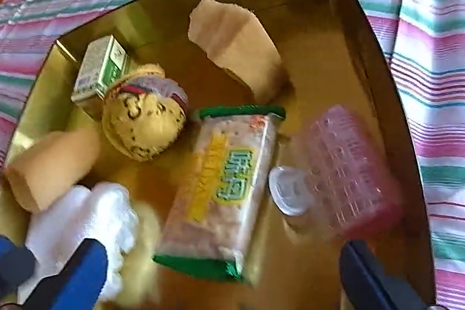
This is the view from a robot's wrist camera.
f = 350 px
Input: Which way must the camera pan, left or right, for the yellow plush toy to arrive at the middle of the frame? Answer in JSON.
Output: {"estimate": "left"}
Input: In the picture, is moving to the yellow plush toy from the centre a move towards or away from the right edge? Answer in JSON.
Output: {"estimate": "away from"}
